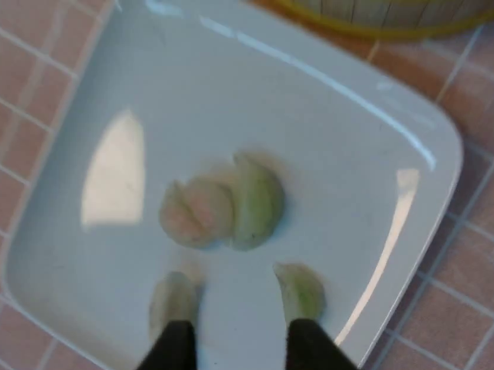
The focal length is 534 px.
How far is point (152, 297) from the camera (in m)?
0.363
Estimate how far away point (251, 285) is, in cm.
35.3
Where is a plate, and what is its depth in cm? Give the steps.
Position in the image: (186, 88)
Edge pixels: (61, 127), (397, 303)
Size in pixels = sqrt((397 - 61)^2 + (303 - 127)^2) = 379 px
True size ≈ 24.8 cm
Depth = focal length * true size / size in pixels = 534 * 24.8 / 379 = 34.9 cm
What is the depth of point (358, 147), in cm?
33.9
